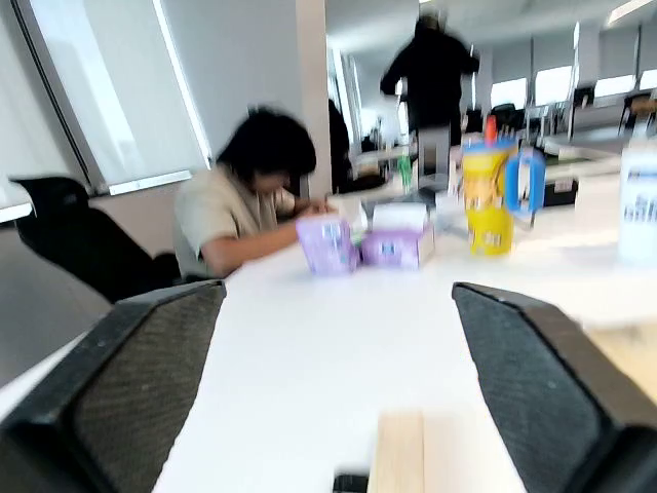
What depth does the camera see the purple tissue box located at (324, 236) at, in millimetres? Format: JSON
Answer: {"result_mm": 581}
What's the minimum gripper opening that fits around the purple tissue box located at (324, 236), in millimetres? Format: JSON
Answer: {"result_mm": 98}
